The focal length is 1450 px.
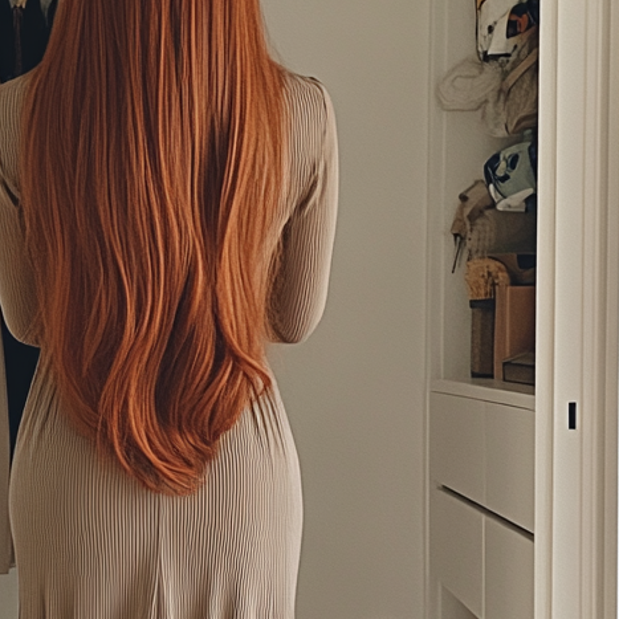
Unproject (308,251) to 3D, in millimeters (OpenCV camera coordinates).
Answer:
(-3, -73, 1872)

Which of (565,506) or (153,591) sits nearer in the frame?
(153,591)

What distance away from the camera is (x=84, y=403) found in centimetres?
173

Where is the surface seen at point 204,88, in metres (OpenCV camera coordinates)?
(-0.12, -0.26, 1.72)

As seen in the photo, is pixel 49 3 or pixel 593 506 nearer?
pixel 593 506

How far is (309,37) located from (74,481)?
173cm

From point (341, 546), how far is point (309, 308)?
1446 mm

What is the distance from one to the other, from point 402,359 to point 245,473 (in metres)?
1.53

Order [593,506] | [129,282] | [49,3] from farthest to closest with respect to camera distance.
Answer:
1. [49,3]
2. [593,506]
3. [129,282]

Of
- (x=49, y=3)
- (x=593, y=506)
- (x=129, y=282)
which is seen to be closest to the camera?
(x=129, y=282)

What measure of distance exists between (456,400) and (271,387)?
1.20 meters

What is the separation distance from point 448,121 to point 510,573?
1.14m

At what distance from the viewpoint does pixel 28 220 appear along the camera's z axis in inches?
69.9

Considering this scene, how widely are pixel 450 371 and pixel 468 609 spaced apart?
1.69ft

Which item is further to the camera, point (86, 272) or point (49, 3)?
point (49, 3)

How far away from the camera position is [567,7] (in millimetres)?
2129

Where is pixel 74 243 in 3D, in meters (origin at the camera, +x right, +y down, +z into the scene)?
(-0.28, -0.08, 1.72)

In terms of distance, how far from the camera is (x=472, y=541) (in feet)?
9.13

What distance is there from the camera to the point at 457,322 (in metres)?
3.22

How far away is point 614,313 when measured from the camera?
6.76ft

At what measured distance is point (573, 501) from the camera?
210 cm

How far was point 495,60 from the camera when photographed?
3.08 m

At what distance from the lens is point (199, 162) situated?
1.72 m
